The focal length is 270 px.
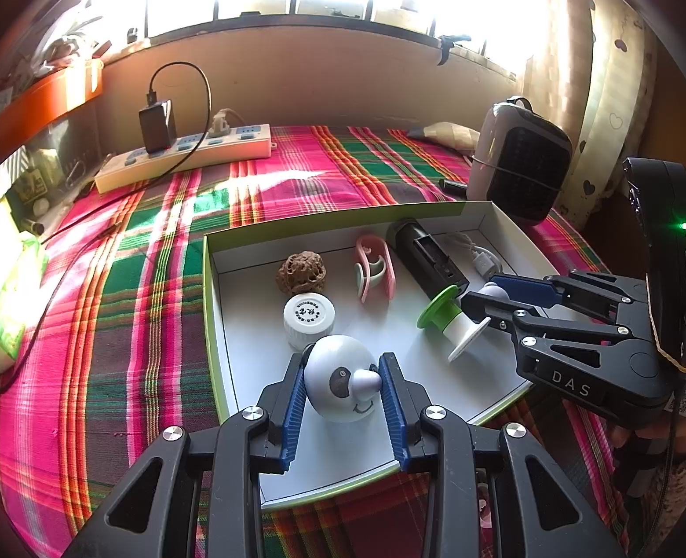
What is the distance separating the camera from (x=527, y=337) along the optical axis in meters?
0.104

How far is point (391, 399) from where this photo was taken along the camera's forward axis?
0.285 ft

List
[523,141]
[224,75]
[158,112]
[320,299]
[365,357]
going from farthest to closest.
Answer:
[224,75] > [158,112] > [523,141] > [320,299] > [365,357]

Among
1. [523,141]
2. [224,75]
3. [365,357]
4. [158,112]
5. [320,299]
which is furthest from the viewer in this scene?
[224,75]

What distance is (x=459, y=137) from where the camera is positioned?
396mm

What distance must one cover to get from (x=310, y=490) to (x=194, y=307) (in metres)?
0.126

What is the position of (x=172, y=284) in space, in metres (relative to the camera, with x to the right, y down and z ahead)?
(-0.118, 0.003, 0.161)

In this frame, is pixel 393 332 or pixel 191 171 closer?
pixel 393 332

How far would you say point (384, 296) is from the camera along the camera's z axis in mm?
174

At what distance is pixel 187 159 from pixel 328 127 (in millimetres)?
242

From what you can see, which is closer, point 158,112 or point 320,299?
point 320,299

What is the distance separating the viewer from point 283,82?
0.395 m

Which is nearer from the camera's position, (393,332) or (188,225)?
(393,332)

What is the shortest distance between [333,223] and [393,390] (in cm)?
12.0

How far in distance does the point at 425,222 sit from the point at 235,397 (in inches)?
7.22

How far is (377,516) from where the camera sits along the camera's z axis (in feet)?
0.290

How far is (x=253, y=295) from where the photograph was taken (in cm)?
16.2

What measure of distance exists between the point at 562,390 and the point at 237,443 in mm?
124

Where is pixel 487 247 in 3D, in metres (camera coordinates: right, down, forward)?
(0.136, -0.031, 0.228)

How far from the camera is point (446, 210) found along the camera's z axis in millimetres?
208

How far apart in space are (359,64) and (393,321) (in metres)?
0.493

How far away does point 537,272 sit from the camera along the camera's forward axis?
7.37 inches

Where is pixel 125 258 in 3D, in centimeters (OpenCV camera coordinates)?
(-18.2, -2.0, 17.3)
